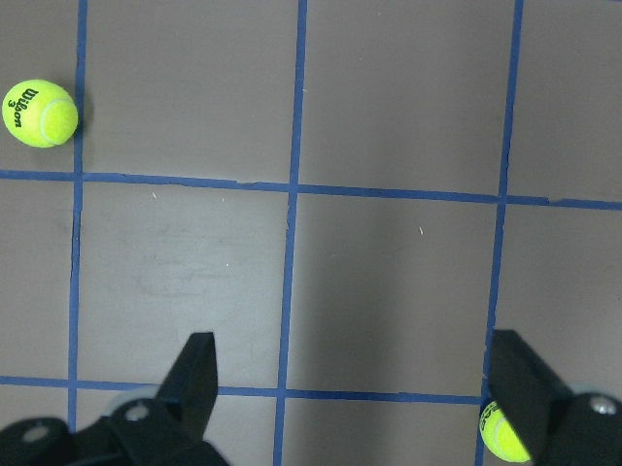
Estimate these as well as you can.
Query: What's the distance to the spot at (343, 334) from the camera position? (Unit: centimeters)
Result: 52.5
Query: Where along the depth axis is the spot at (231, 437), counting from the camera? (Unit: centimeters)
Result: 52.9
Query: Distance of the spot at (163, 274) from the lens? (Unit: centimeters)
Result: 51.3
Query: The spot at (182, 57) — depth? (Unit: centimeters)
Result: 49.8
